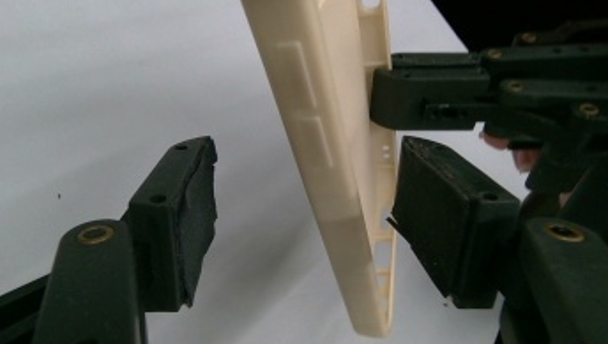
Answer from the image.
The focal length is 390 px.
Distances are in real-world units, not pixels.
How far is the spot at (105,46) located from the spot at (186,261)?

~14.8 cm

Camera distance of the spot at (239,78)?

~22.8 cm

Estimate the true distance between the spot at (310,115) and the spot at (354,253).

~4.5 cm

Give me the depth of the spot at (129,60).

~18.7 cm

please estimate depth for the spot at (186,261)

~8.0 cm

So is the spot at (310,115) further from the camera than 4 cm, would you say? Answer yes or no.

Yes

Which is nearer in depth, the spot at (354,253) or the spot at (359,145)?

The spot at (354,253)

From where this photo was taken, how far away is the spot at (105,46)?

~18.2 cm

